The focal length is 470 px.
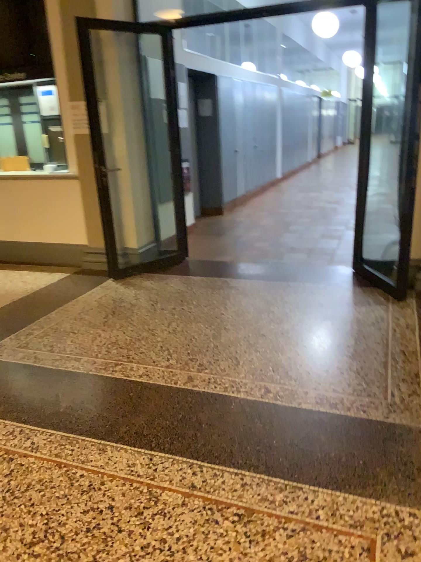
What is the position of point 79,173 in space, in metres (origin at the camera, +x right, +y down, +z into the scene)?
(-1.35, -1.04, 4.81)

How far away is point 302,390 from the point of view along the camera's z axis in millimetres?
2539

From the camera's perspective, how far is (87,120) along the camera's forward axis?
4.69m

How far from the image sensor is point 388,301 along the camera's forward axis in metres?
3.72

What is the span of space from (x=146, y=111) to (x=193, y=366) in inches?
121

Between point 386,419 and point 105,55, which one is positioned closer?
point 386,419

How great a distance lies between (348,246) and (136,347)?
2.60m

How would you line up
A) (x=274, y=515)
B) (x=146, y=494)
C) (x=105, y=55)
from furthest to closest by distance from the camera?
(x=105, y=55) > (x=146, y=494) > (x=274, y=515)

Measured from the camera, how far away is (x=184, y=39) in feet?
15.6

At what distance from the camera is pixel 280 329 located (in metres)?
3.29

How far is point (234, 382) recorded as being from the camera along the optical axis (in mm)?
2666

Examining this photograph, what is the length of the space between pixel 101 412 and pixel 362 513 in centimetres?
132

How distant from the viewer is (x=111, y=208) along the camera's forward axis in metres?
4.57

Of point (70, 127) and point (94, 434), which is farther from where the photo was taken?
point (70, 127)

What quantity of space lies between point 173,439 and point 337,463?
739mm

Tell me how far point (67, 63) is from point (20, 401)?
3.38m

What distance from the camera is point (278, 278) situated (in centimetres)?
422

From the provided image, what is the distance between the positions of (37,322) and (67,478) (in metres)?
1.88

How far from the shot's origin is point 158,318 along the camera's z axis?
356cm

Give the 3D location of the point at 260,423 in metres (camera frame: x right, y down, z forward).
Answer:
(0.25, 0.72, 2.26)

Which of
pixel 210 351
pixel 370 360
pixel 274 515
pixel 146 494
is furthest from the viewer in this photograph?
pixel 210 351

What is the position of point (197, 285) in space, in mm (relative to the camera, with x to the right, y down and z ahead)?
(-110, 95, 4219)

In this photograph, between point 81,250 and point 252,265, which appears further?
point 81,250
